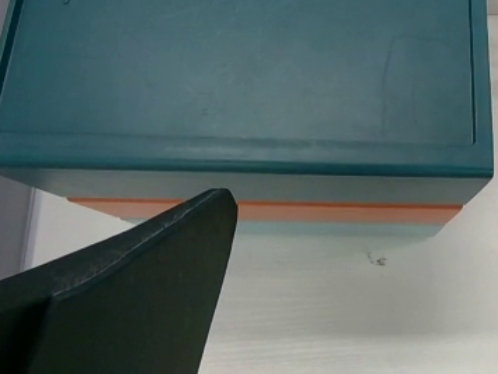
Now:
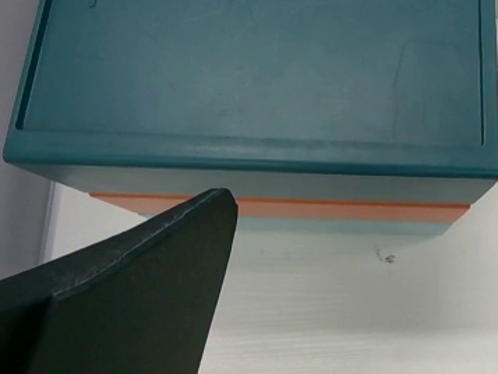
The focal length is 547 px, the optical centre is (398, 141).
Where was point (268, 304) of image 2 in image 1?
[257, 310]
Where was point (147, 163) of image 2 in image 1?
[125, 166]
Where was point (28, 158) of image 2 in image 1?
[0, 162]
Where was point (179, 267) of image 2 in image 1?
on the gripper
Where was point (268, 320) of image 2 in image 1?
[257, 325]
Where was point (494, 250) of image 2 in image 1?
[487, 251]
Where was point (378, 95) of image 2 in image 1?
[366, 93]
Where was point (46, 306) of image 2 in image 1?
on the gripper
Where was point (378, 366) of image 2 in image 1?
[370, 371]
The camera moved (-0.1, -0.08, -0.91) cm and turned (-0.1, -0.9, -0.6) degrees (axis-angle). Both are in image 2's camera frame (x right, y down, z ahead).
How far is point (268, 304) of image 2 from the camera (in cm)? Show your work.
Same point in image 1: (257, 310)
Lens distortion: small
With the camera's turn undone = (257, 310) rotated by (0.1, 0.9, 0.6) degrees = (264, 307)
Parallax in x = 264 − 268 = -4 px, too small to triangulate
Estimated depth ≈ 44.8 cm
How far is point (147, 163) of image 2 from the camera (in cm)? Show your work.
Same point in image 1: (125, 166)
Lens distortion: small
With the camera's turn undone = (125, 166) rotated by (0.1, 0.9, 0.6) degrees = (135, 162)
Parallax in x = 135 − 147 = -12 px
Pixels from centre = 135 − 398 = -263 px
Depth = (focal length × move right − pixels from centre × move ahead) / parallax = (547 × (-0.1) − (-263) × (-0.91)) / (-12) = (-54.7 − 239.33) / (-12) = -294.03 / (-12) = 24.5 cm
